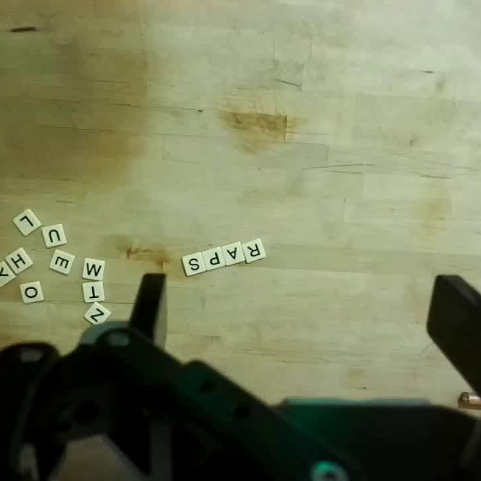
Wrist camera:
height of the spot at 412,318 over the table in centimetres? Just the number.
0.0
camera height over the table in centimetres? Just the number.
44.6
